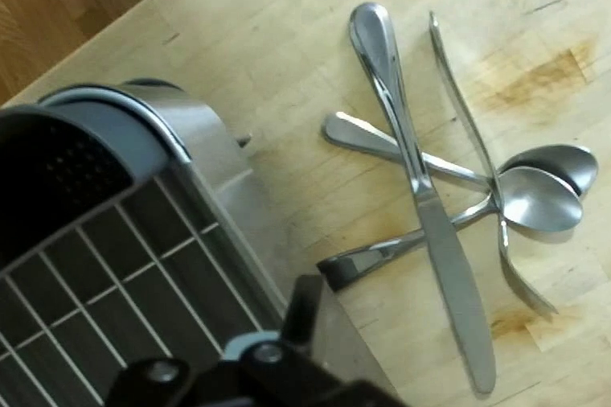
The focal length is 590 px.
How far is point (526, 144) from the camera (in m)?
0.362
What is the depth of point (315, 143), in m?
0.376
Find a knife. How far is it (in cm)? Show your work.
Location: (371, 28)
Edge pixels: (362, 4), (487, 392)
Size in the image = √((487 − 362)² + (392 − 4)²) = 408 px
Physical size ≈ 26.5 cm
Distance from the camera = focal length × physical size ÷ size in the image = 590 × 26.5 ÷ 408 = 38.3 cm
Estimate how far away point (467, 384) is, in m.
0.406
